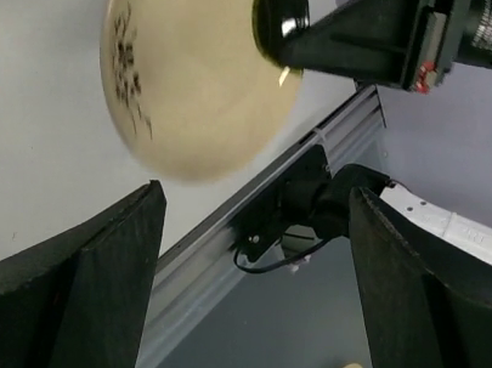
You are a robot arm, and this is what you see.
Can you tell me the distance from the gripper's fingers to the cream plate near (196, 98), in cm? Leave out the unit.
12.8
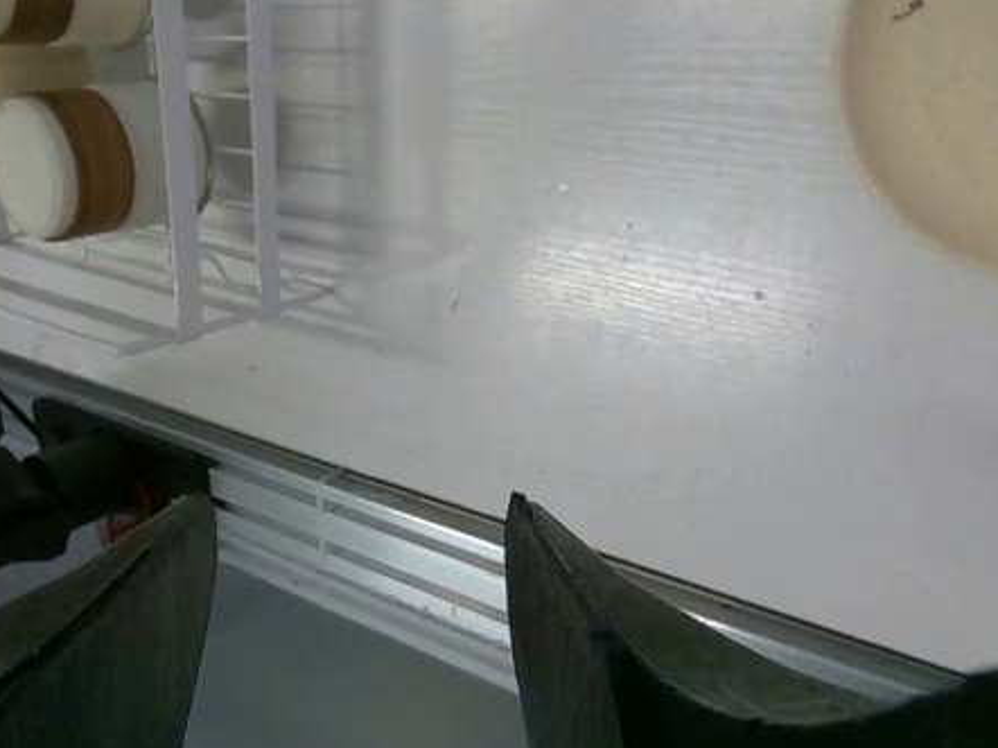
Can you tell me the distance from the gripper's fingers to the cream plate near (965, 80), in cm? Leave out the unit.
26.8
